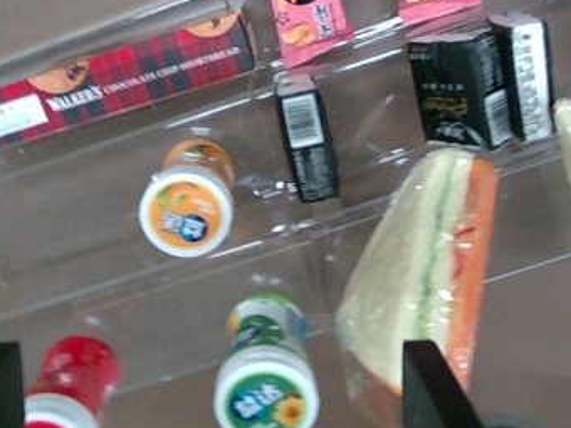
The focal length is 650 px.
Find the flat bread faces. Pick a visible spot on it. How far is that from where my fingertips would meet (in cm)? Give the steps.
Where the fingertips would meet: at (218, 347), depth: about 15.5 cm
Flat bread faces: at (430, 260), depth: about 35.3 cm
Ahead = object depth - fingertip depth = 35.3 - 15.5 = 19.8 cm
Right of the fingertips: about 10.3 cm
Down from the fingertips: about 2.1 cm
Total distance = sqrt(ahead^2 + right^2 + down^2) = sqrt(19.8^2 + 10.3^2 + 2.1^2) = 22.4 cm
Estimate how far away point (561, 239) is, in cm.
56.2
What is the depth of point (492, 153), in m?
0.414
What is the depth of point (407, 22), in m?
0.481
